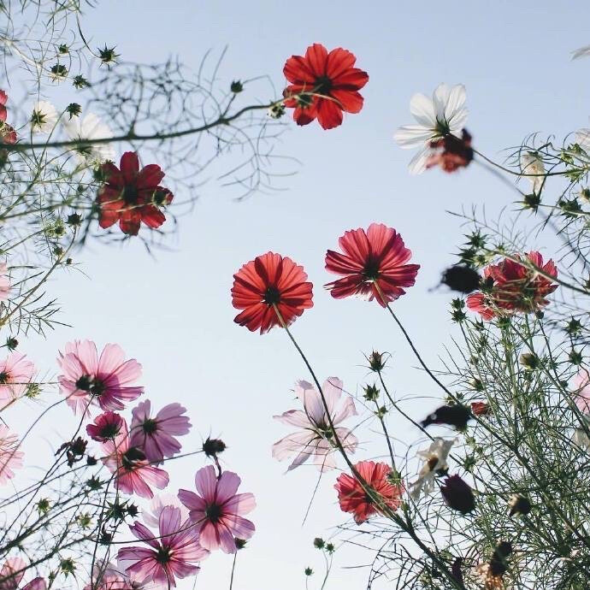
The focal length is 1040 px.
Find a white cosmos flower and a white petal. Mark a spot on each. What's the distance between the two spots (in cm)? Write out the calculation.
White cosmos flower: pixel (433, 121), depth ≈ 76.7 cm
White petal: pixel (412, 136), depth ≈ 77.5 cm
Gap in the image plane ≈ 1.7 cm
Depth gap = 77.5 - 76.7 = 0.8 cm
Distance = √(gap in the image plane² + depth gap²) = √(1.7² + 0.8²) = 1.9 cm
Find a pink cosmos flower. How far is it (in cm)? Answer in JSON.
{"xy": [316, 426], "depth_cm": 74.0}
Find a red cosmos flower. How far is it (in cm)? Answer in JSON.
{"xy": [371, 265], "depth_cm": 75.3}
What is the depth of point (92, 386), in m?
0.703
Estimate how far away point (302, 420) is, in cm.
74.3
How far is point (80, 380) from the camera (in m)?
0.694
